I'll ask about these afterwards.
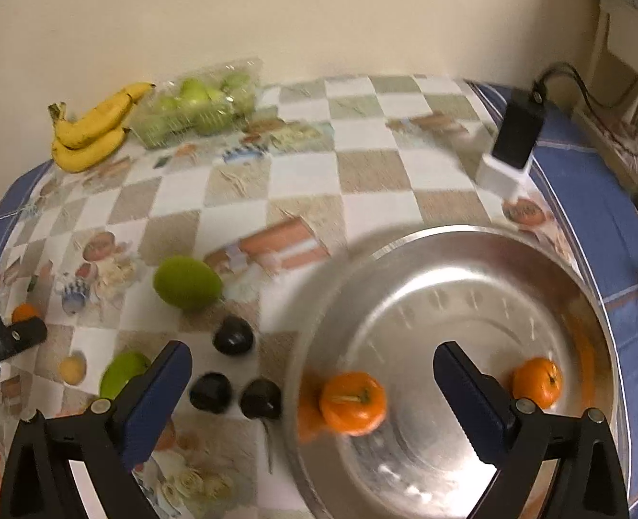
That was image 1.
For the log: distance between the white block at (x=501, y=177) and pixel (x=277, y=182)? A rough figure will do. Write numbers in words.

eight inches

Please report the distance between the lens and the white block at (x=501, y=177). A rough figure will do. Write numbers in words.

nine inches

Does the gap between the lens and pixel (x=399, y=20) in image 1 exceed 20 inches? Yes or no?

no

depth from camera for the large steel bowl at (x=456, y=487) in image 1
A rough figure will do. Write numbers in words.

five inches

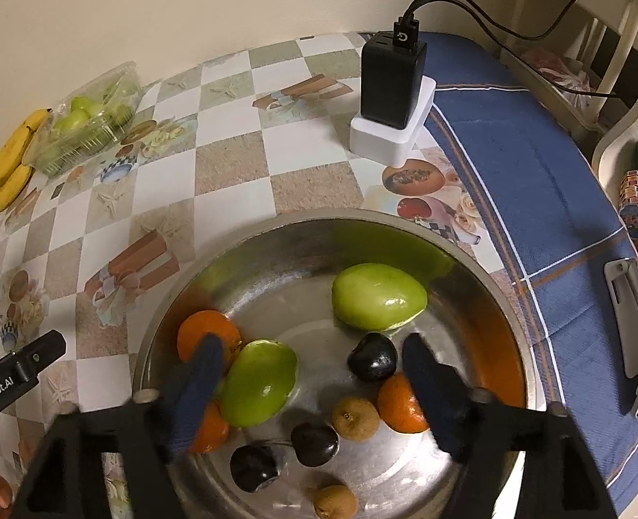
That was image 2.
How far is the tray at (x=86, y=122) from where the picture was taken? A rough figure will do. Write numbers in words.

nine inches

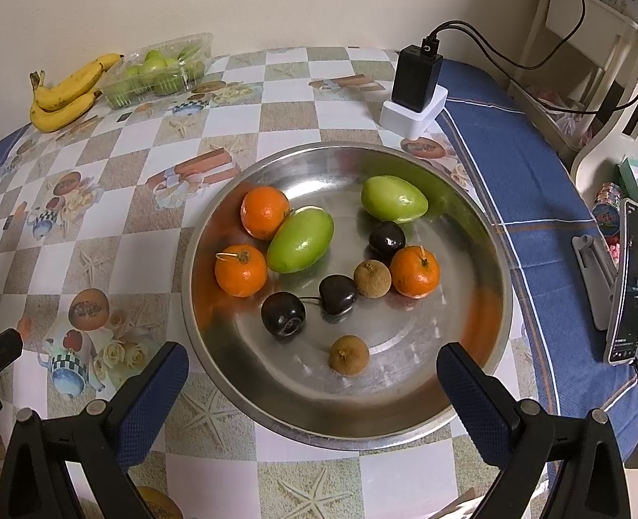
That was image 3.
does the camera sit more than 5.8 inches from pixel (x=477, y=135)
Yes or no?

yes

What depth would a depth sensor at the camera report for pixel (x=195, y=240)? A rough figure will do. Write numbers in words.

eight inches

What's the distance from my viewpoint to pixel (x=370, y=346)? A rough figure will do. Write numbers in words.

eight inches

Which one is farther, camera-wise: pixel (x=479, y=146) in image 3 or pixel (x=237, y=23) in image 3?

pixel (x=237, y=23) in image 3

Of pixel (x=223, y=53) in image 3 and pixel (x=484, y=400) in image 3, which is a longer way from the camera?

pixel (x=223, y=53) in image 3

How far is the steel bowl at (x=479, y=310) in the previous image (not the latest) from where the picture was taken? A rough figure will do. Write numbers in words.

six inches

